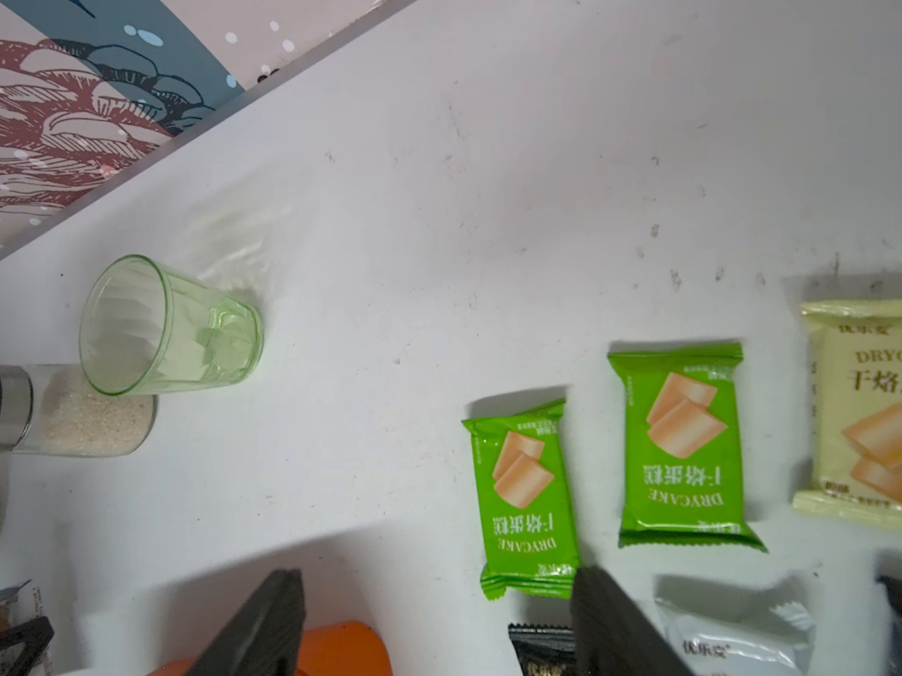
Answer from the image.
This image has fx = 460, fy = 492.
**Question:** Let me know the depth of the pale yellow packet at (894, 421). I need it in centimeters.
**Answer:** About 16.9 centimetres

**Question:** The pale yellow packet at (894, 421) left of the gripper?
**Answer:** No

